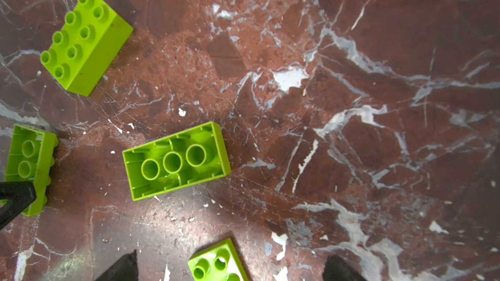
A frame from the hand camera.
Q1. Roughly how long would you say the studs-up green lego seen at column 92, row 36 is?
A1. 2.4 inches

